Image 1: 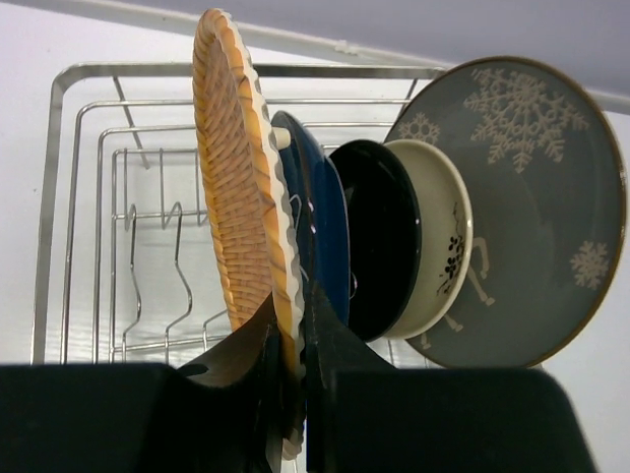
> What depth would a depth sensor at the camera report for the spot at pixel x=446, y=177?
Roughly 26 cm from the viewpoint.
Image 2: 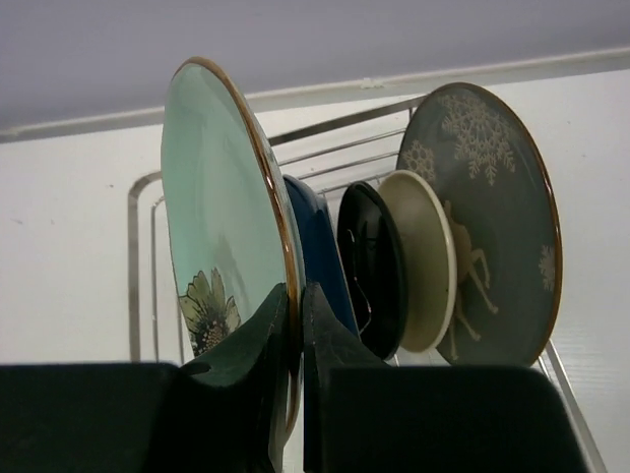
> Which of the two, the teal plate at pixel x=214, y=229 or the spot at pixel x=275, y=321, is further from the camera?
It would be the teal plate at pixel x=214, y=229.
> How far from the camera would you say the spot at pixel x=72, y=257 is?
The depth is 49 cm.
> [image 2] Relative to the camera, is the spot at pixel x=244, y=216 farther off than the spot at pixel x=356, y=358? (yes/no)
yes
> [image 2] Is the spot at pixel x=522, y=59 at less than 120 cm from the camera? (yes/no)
yes
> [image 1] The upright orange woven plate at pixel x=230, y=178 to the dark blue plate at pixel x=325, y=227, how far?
That's roughly 6 cm.
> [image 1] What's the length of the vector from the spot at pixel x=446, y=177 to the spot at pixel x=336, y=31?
Best guess: 28 cm.
